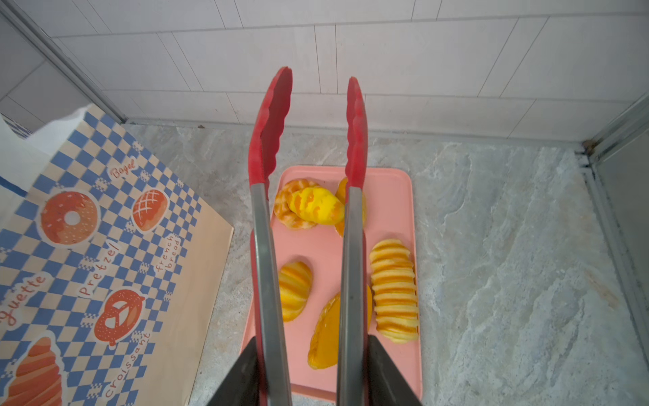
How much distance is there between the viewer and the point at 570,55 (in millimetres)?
354

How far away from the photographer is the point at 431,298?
364 millimetres

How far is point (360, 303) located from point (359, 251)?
0.67 inches

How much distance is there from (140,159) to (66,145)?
6.8cm

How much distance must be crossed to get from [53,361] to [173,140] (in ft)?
1.771

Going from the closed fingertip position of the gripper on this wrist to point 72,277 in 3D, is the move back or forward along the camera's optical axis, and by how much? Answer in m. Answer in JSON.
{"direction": "forward", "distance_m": 0.112}

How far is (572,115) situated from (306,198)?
51.9 cm

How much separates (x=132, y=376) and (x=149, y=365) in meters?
0.022

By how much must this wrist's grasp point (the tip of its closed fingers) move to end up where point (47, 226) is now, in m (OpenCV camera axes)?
(-0.218, -0.046, 0.095)

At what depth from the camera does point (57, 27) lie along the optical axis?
0.508 meters

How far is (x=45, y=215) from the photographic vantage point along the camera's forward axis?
0.187 meters

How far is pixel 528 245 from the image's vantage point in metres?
0.377

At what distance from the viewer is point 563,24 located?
328mm

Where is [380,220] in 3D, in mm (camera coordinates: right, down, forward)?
(127, 3, 426)

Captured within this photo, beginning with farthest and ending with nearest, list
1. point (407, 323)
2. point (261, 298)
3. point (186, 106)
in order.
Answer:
point (186, 106)
point (407, 323)
point (261, 298)

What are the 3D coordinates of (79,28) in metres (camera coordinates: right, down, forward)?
(-0.506, -0.391, 0.499)

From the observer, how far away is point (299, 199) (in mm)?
398

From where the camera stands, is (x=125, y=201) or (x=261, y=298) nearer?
(x=261, y=298)

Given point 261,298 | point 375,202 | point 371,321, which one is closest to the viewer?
point 261,298

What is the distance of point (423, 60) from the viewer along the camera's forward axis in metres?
0.404

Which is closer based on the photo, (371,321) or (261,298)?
(261,298)

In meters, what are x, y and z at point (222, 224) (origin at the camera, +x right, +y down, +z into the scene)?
(-0.167, 0.010, 0.422)

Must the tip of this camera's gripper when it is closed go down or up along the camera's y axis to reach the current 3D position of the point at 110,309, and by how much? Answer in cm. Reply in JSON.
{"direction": "down", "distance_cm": 3.6}

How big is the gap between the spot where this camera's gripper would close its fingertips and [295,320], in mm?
299

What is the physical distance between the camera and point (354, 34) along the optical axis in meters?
0.395

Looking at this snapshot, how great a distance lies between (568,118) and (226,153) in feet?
2.321
